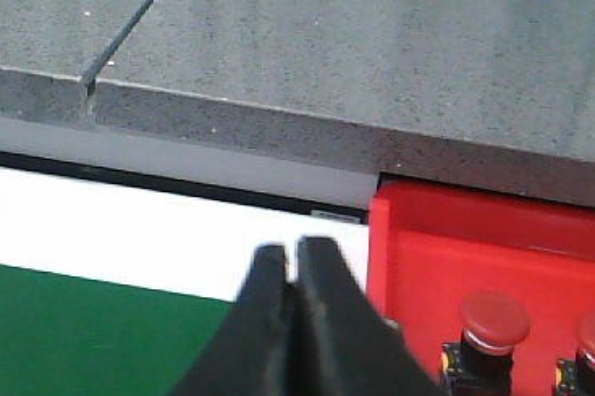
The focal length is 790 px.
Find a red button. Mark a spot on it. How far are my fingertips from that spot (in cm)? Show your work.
Where the fingertips would meet: at (309, 303), depth ≈ 11.7 cm
Red button: at (493, 317), depth ≈ 44.3 cm
Ahead = object depth − fingertip depth = 44.3 − 11.7 = 32.6 cm
Right of the fingertips ≈ 11.0 cm
Down from the fingertips ≈ 9.7 cm
Distance = √(ahead² + right² + down²) = √(32.6² + 11.0² + 9.7²) = 35.7 cm
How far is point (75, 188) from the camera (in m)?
0.621
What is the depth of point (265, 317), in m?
0.090
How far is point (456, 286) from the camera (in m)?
0.568
